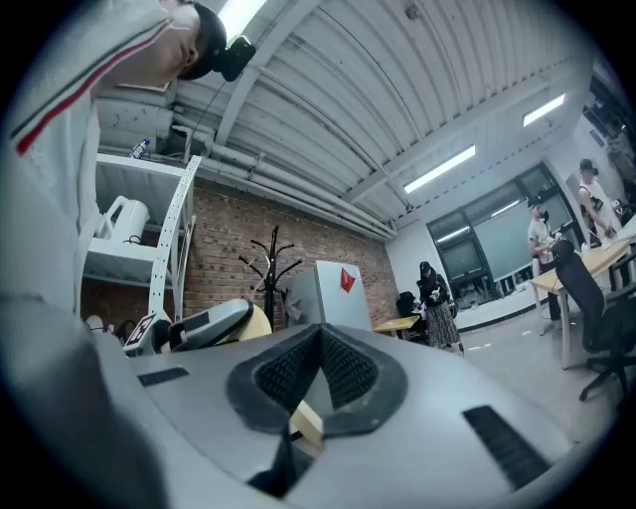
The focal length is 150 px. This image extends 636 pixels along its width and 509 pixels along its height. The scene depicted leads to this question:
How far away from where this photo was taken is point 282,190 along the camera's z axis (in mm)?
1628

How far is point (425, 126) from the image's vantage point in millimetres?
1337

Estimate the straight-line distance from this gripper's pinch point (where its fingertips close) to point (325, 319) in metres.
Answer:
0.862

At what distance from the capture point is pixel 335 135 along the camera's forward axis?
1484mm

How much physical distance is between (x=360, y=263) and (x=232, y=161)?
93.46 inches

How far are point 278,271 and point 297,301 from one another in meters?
0.677

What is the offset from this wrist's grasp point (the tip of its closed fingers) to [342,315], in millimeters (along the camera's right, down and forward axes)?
(172, 388, 873)

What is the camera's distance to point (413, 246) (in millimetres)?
3172

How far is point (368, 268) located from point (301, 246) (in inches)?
58.38

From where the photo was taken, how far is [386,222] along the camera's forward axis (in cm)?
343.8

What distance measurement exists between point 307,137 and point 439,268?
343.6 cm

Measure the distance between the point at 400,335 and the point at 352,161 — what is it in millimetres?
2680

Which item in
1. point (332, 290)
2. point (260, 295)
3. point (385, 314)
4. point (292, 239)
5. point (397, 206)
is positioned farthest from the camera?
point (397, 206)

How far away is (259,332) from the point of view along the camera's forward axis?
152 millimetres

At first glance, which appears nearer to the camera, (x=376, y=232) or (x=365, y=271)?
(x=365, y=271)

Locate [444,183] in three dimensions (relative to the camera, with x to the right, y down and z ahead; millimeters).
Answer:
(2550, -1372, 2360)

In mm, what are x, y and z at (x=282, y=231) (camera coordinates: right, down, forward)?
(-419, -239, 1740)

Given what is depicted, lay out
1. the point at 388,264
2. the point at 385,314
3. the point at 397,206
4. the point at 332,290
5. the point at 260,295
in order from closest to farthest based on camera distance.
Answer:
the point at 332,290, the point at 260,295, the point at 385,314, the point at 397,206, the point at 388,264

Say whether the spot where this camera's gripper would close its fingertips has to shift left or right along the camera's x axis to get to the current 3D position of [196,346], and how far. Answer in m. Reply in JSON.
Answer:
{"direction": "left", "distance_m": 0.121}

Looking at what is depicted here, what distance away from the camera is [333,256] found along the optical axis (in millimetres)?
2172

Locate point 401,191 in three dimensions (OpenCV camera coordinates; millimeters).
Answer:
(1542, -1106, 2463)

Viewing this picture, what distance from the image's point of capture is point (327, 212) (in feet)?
7.217

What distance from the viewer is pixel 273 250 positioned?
0.936 metres

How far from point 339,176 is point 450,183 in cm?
246.0

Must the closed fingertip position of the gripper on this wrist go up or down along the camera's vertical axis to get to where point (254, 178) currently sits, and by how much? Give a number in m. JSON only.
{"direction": "up", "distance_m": 0.806}

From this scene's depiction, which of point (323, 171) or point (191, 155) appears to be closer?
point (191, 155)
